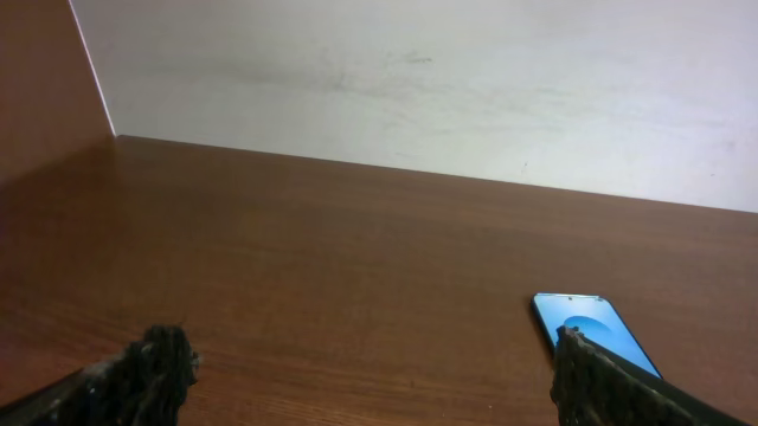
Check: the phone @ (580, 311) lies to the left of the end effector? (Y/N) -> N
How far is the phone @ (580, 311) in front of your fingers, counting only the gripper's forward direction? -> The forward offset of the phone @ (580, 311) from the gripper's fingertips along the gripper's pointing direction is 20.7 centimeters.
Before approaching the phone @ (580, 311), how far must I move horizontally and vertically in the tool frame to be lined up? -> Aligning the claw with the phone @ (580, 311) in the gripper's own frame takes 18.6 centimeters to the right and 16.4 centimeters down.
